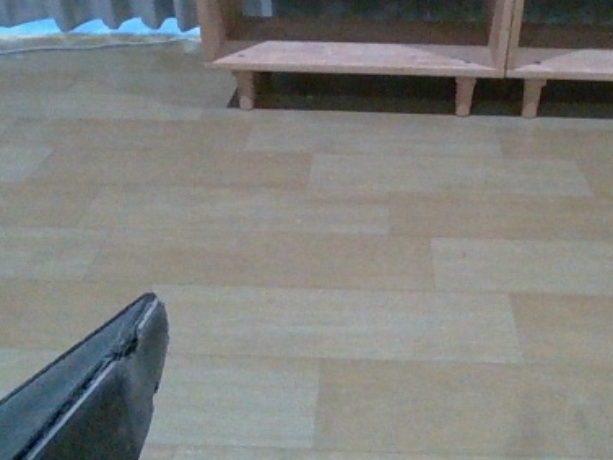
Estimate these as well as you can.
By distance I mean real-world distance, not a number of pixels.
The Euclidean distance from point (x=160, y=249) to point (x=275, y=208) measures 193mm.
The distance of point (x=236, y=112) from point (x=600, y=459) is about 970mm.
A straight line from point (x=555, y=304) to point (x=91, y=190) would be 759mm long.
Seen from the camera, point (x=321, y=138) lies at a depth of 1258mm.
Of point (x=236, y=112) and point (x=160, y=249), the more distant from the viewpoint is point (x=236, y=112).
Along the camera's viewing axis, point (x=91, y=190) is 1118mm out.
